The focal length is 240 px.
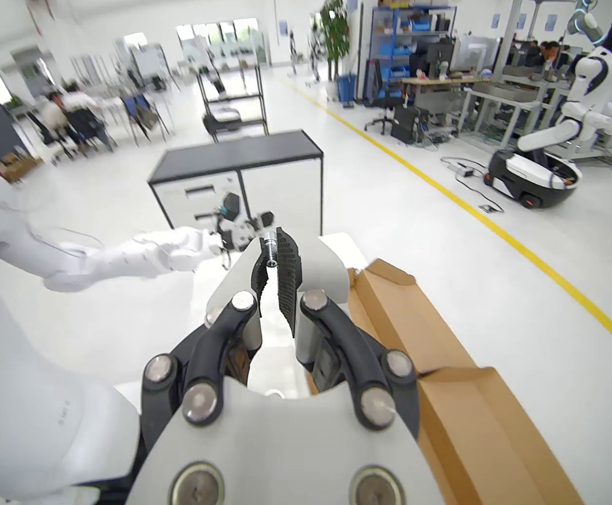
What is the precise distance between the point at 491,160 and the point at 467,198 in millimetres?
462

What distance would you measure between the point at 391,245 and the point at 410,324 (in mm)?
1305

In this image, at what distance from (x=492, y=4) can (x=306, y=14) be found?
343.8cm

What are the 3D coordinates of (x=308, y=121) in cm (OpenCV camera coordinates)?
(1.5, -236.3, 417.2)

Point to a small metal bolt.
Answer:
(270,250)

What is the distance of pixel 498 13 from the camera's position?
329.2cm

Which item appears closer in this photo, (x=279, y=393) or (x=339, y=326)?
(x=339, y=326)

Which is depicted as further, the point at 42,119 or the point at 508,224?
the point at 42,119

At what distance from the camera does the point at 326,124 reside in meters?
4.014

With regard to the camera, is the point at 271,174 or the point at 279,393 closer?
the point at 279,393

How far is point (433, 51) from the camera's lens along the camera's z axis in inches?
116.73

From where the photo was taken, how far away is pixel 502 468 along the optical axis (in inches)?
16.61

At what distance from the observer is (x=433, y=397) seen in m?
0.477

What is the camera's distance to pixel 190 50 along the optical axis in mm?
4514

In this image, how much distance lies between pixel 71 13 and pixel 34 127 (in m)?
2.591

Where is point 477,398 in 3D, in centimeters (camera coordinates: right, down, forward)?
(39.0, 33.5, 54.7)

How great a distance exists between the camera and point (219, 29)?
14.682 ft

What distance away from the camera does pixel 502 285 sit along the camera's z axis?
1556mm
